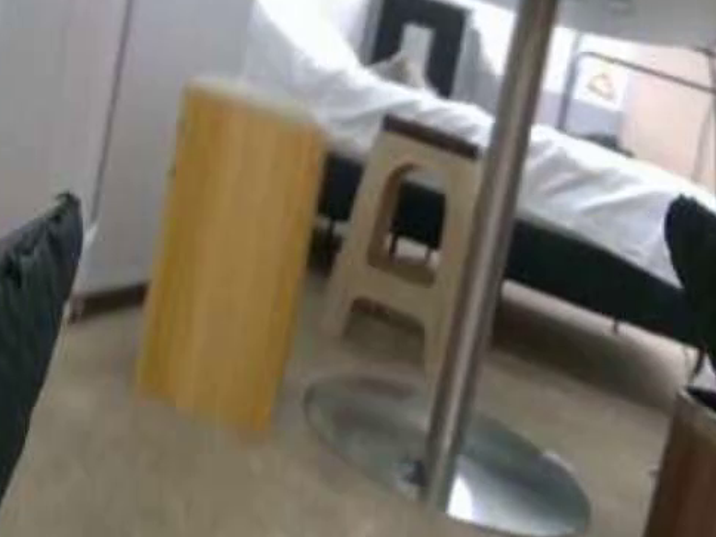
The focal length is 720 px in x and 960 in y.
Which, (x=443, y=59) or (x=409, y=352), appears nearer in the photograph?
(x=409, y=352)

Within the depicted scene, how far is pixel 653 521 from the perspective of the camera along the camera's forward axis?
1.108 metres

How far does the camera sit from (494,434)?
5.424 ft

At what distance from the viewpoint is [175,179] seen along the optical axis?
120.5cm

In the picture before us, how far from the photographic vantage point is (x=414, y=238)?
2.210m

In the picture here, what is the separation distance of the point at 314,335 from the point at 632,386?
1.299m

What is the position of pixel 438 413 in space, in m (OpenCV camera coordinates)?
(0.153, 0.209, 1.415)

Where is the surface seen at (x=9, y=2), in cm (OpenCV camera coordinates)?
(-69.8, -40.0, 138.2)

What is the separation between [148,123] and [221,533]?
2.605 ft

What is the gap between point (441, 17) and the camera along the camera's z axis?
17.986 feet

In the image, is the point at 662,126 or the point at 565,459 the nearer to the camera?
the point at 565,459

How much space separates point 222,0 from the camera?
167.1cm

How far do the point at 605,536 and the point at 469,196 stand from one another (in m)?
0.820

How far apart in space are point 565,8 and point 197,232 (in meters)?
0.861

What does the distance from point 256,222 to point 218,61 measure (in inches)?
24.46

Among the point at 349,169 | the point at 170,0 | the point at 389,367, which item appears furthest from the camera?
the point at 349,169

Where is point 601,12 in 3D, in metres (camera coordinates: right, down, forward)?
(0.495, -0.394, 1.477)

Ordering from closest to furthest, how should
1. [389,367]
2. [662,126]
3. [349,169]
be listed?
[389,367] → [349,169] → [662,126]

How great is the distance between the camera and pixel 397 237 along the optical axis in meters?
2.222

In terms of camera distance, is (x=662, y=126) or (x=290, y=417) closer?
(x=290, y=417)

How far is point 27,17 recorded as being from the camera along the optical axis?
54.15 inches

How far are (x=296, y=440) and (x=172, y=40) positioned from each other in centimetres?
69.7

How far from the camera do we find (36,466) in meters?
0.922
